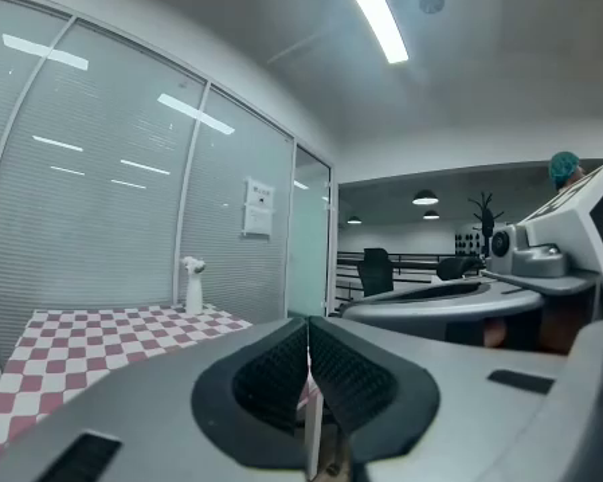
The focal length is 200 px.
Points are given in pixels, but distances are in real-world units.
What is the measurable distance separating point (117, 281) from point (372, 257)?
2.35 m

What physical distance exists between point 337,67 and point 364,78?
391mm

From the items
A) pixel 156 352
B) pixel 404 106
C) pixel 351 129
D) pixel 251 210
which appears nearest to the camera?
pixel 156 352

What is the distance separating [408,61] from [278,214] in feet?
7.66

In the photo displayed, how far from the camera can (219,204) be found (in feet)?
4.67

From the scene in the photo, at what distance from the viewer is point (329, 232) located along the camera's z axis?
9.342 ft

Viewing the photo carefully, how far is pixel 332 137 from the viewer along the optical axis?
9.303ft

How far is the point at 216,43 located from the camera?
3.887 ft

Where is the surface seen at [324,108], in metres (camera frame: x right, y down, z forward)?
(0.350, -2.000, 2.644)

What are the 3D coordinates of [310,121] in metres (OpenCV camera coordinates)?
(0.125, -1.565, 2.367)

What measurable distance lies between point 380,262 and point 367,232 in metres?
2.73

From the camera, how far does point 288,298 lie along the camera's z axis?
205.8cm

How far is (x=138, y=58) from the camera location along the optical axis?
2.535ft

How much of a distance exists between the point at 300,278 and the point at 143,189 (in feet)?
5.82

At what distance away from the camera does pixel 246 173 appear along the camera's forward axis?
1601mm

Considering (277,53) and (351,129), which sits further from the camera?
(351,129)

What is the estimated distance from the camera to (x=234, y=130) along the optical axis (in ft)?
4.81

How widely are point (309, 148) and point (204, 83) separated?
1430 millimetres

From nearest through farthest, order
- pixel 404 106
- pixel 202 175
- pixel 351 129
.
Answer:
pixel 202 175 < pixel 404 106 < pixel 351 129

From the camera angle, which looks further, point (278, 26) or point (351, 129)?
point (351, 129)

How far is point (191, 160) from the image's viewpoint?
1203 mm

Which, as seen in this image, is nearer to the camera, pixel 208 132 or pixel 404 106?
pixel 208 132

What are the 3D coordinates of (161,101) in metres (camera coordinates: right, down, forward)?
(-0.928, -0.886, 0.976)
